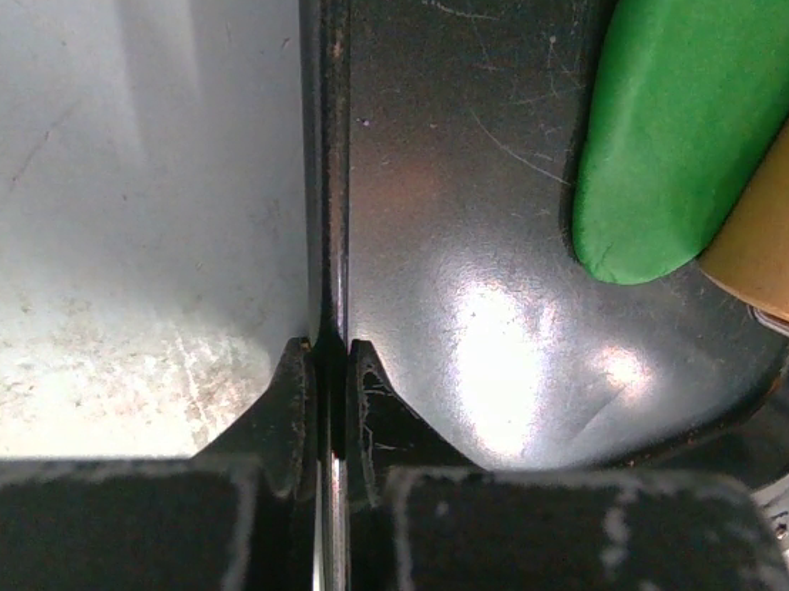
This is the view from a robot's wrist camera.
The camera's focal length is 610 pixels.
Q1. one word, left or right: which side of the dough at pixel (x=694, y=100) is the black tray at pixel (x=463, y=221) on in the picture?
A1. left

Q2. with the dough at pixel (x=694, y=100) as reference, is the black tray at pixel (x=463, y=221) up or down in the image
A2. down

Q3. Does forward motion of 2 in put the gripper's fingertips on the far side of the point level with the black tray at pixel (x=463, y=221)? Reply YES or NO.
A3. YES.

